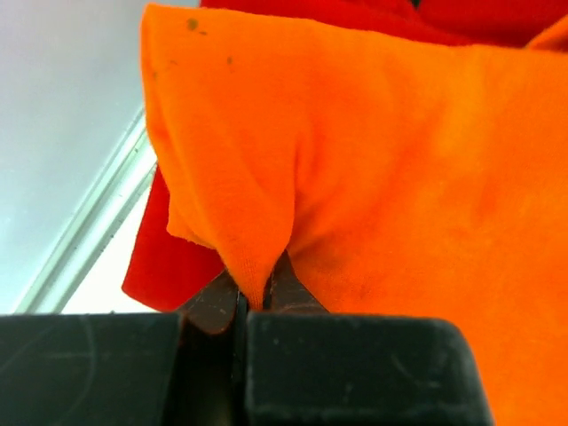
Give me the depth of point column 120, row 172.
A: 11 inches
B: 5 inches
A

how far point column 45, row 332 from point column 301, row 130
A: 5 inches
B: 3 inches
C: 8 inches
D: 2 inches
A

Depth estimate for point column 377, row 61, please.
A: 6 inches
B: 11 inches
A

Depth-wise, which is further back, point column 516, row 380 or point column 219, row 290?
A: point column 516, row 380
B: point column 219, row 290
A

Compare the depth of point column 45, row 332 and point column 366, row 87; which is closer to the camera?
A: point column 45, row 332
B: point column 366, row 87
A

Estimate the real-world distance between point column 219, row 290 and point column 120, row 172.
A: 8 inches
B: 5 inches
A

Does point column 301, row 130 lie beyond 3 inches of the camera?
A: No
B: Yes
B

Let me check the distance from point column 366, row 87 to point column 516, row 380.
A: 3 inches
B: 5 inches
B

